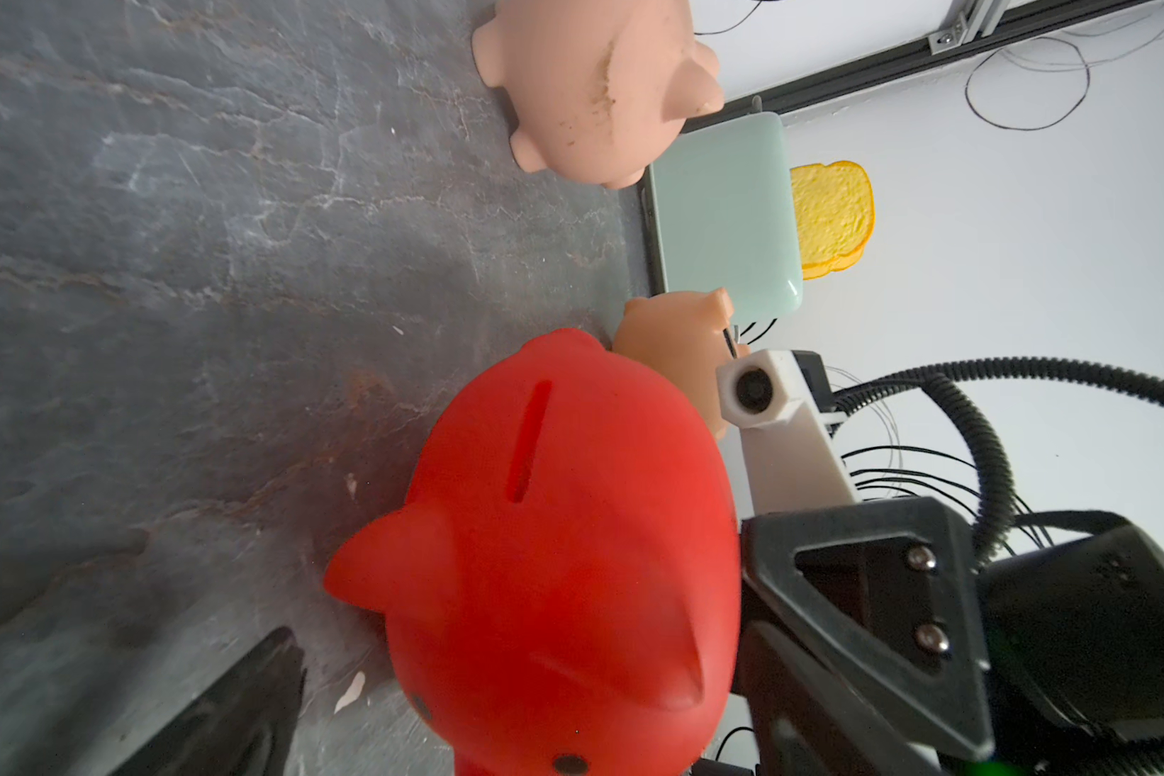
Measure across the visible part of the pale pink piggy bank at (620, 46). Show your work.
Real size ≈ 9.4 cm
Opposite edges: (508, 93), (691, 17)
Size in the image = sqrt((691 - 508)^2 + (93 - 17)^2) = 198 px
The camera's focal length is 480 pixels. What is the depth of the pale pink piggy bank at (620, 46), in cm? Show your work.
Depth = focal length * real size / size in the image = 480 * 9.4 / 198 = 22.8 cm
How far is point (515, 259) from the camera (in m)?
0.263
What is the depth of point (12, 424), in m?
0.080
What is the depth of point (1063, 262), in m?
0.586
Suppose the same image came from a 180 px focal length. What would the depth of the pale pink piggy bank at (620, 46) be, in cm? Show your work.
Depth = focal length * real size / size in the image = 180 * 9.4 / 198 = 8.5 cm
